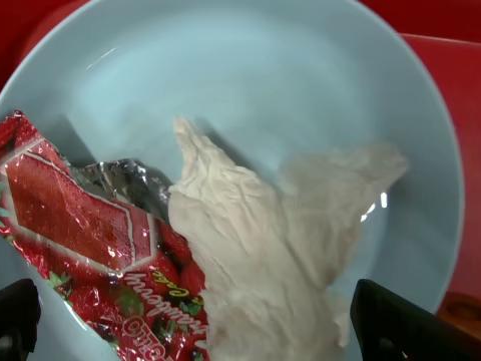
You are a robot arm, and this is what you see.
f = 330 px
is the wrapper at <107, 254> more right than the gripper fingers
Nope
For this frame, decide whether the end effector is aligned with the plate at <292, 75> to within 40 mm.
Nope
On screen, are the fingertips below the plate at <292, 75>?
Yep.
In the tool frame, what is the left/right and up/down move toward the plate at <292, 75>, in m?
Shift 0.037 m to the right and 0.054 m up.
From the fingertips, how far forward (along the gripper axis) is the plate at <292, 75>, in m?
Estimated 0.061 m.
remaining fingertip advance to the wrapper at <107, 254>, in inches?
1.0 in.
